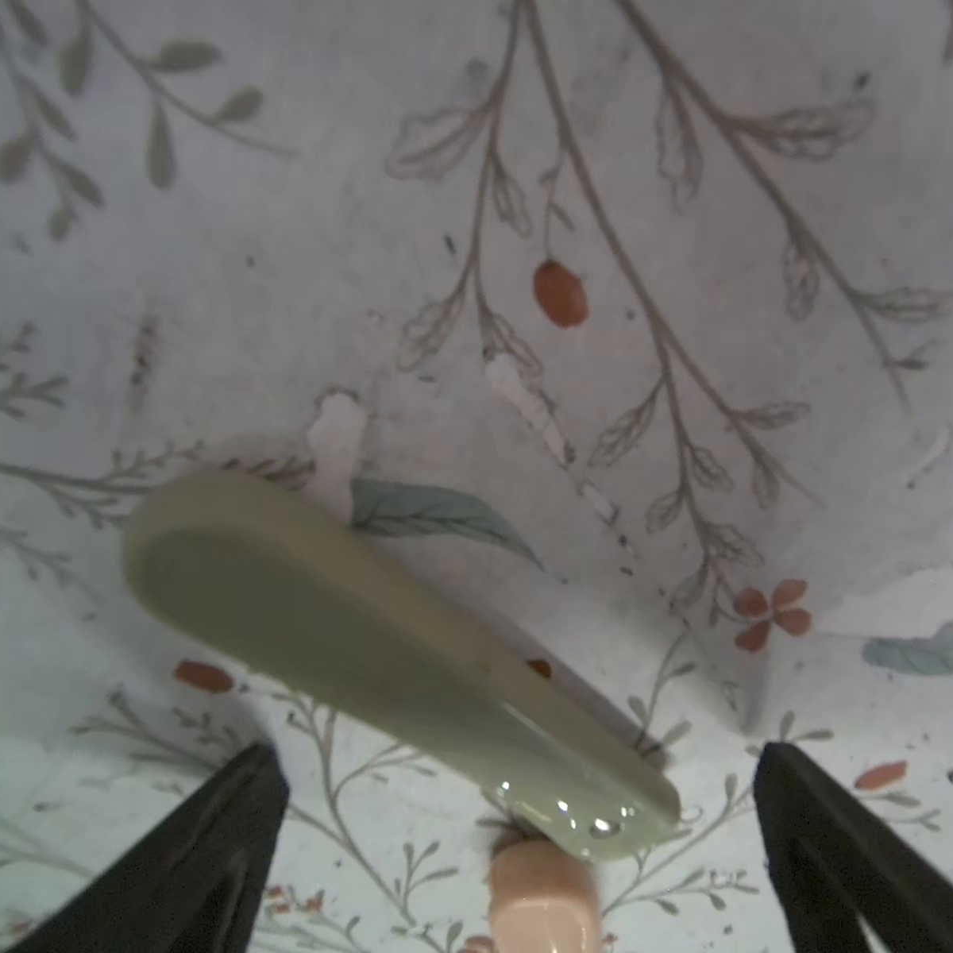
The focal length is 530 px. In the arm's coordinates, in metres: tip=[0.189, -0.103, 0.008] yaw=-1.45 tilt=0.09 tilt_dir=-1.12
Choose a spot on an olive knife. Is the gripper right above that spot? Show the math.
Olive knife: at (383, 645)
Going straight down, the gripper lands at: (531, 775)
Offset right in the image ≈ -0.021 m
Offset up in the image ≈ 0.034 m
Image right, in the arm's axes = (cos(yaw), sin(yaw)) = (cos(-1.45), sin(-1.45)) = (0.121, -0.993)
Image up, in the arm's axes = (-sin(yaw), cos(yaw)) = (0.993, 0.121)
Move = offset right × image right + offset up × image up = -0.021 × (0.121, -0.993) + 0.034 × (0.993, 0.121) = (0.031, 0.025) m
Target = tip + move = (0.189, -0.103) + (0.031, 0.025) = (0.220, -0.078) m
Length of the move = √(0.031² + 0.025²) = 0.040 m
Lined up (within 0.02 m)? 0.040 ≥ 0.02, so no
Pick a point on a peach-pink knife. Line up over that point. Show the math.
Peach-pink knife: at (545, 899)
Going straight down, the gripper lands at: (531, 775)
Offset right in the image ≈ 0.003 m
Offset up in the image ≈ -0.027 m
Image right, in the arm's axes = (cos(yaw), sin(yaw)) = (cos(-1.45), sin(-1.45)) = (0.121, -0.993)
Image up, in the arm's axes = (-sin(yaw), cos(yaw)) = (0.993, 0.121)
Move = offset right × image right + offset up × image up = 0.003 × (0.121, -0.993) + (-0.027) × (0.993, 0.121) = (-0.026, -0.006) m
Target = tip + move = (0.189, -0.103) + (-0.026, -0.006) = (0.163, -0.109) m
Length of the move = √((-0.026)² + (-0.006)²) = 0.027 m
Lined up to begin with (within 0.02 m)? 0.027 ≥ 0.02, so no
